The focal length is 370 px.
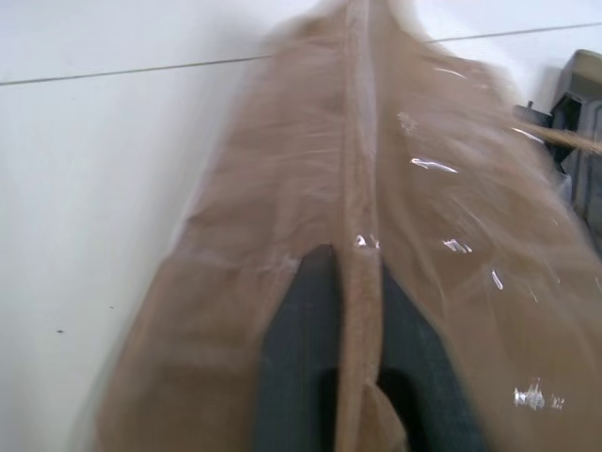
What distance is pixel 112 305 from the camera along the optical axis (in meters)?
0.11

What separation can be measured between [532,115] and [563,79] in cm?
5.4

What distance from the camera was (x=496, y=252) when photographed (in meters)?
0.11

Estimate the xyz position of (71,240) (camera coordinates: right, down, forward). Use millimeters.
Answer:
(-75, 4, 120)

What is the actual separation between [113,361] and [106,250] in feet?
0.12

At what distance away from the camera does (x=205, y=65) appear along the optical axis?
18.7 centimetres

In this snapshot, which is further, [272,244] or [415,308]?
[272,244]

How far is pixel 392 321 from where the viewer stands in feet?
0.21

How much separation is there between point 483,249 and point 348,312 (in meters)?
0.07

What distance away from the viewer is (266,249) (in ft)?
0.36

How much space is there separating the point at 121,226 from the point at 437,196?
0.349ft

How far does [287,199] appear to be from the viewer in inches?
4.77

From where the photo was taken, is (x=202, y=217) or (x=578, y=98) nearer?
(x=202, y=217)

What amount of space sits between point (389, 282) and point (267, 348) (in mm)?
27

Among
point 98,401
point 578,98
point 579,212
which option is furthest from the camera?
point 578,98

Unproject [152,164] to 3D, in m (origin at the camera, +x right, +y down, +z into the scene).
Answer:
(-0.057, -0.024, 0.142)

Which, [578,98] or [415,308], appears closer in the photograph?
[415,308]

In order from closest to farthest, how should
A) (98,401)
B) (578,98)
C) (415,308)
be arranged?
(415,308), (98,401), (578,98)

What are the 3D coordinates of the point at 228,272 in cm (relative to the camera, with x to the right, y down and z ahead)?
(-2.1, 1.3, 10.9)

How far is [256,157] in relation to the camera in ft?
0.45

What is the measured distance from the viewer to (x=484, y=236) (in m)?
0.12

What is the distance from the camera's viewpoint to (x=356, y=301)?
6.9 centimetres

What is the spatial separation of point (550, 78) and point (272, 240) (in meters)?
0.23
